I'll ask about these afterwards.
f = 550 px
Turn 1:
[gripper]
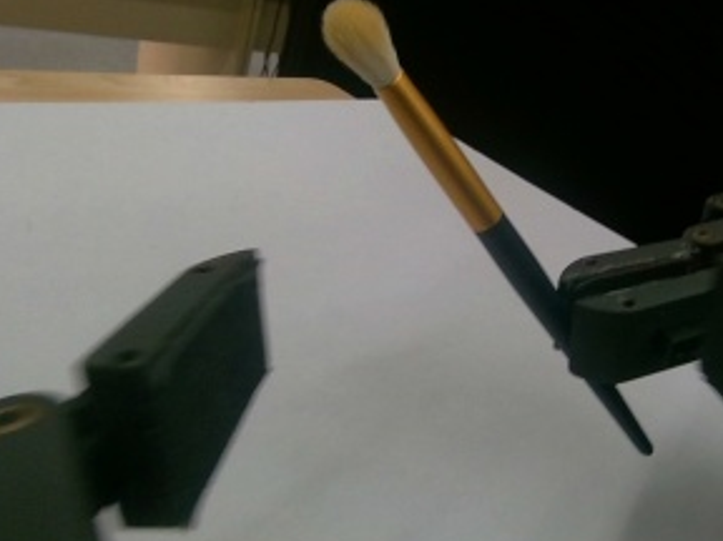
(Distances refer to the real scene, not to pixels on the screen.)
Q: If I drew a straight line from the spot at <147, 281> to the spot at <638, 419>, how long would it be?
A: Close to 10.3 in.
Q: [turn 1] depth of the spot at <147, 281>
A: The spot at <147, 281> sits about 10.4 in away.
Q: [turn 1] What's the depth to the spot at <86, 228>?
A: Estimated at 11.1 in.
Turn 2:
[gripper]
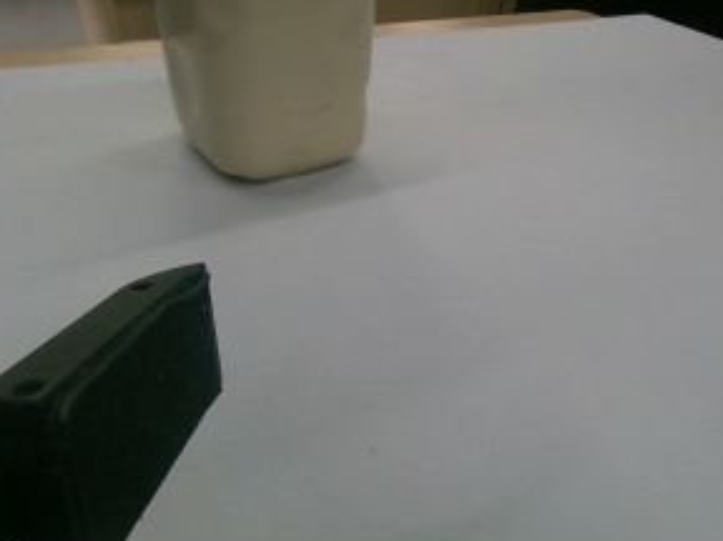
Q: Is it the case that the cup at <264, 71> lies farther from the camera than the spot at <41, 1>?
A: No.
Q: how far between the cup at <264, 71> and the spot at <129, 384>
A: The distance is about 7.5 in.
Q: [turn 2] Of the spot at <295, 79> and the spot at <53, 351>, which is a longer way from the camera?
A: The spot at <295, 79> is more distant.
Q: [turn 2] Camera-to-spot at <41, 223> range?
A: I'd estimate 9.7 in.
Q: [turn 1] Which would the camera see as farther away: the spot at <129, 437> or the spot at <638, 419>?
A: The spot at <638, 419> is further.
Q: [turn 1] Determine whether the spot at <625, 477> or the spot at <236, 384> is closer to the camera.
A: Looks like the spot at <236, 384>.
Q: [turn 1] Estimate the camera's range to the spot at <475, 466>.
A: Its depth is about 8.9 in.
